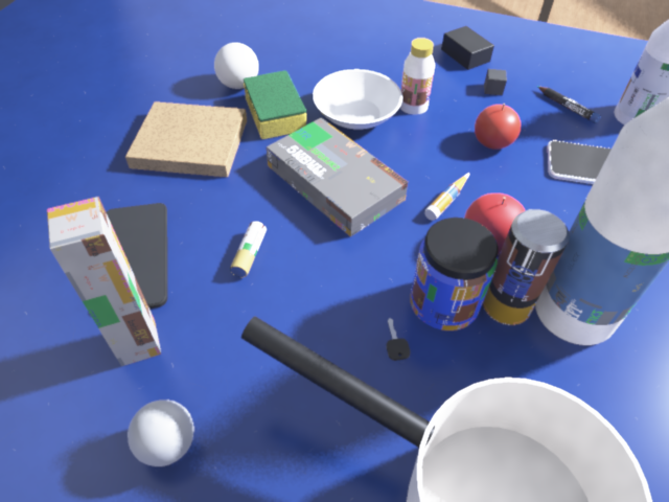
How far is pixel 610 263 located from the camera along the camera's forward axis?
0.494m

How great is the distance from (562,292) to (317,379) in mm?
275

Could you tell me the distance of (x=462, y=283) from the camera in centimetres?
53.2

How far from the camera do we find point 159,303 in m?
0.611

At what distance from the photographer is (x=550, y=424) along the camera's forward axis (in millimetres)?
493

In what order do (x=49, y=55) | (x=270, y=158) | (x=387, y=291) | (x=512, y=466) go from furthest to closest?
(x=49, y=55), (x=270, y=158), (x=387, y=291), (x=512, y=466)

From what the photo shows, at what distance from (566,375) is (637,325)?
11.2 centimetres

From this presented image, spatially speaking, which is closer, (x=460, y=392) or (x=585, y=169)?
(x=460, y=392)

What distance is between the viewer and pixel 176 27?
0.985 meters

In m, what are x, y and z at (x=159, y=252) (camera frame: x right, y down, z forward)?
(-0.206, 0.002, 0.655)

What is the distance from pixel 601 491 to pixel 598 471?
17 millimetres

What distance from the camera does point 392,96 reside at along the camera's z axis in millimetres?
828

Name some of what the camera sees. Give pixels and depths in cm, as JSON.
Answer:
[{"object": "bowl", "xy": [358, 98], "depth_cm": 85.4}, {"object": "ball", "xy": [160, 433], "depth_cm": 47.3}, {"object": "box", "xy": [467, 47], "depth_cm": 89.8}, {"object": "key", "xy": [396, 345], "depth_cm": 58.6}]

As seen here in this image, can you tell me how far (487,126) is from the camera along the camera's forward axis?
2.472ft

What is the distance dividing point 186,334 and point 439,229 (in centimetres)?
28.8

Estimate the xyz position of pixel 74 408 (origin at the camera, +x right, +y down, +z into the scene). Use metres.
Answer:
(-0.253, 0.153, 0.542)

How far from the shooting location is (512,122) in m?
0.749

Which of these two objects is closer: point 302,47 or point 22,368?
point 22,368
